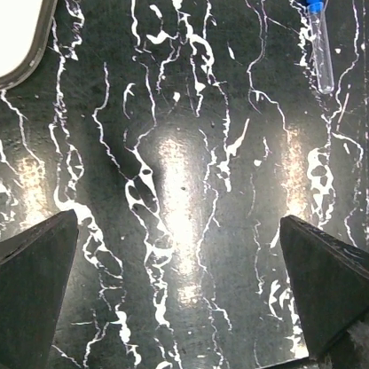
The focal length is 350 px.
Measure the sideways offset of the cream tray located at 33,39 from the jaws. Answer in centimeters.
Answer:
Around 10 cm left.
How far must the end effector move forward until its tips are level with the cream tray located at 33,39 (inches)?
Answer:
Looks like 6 in.
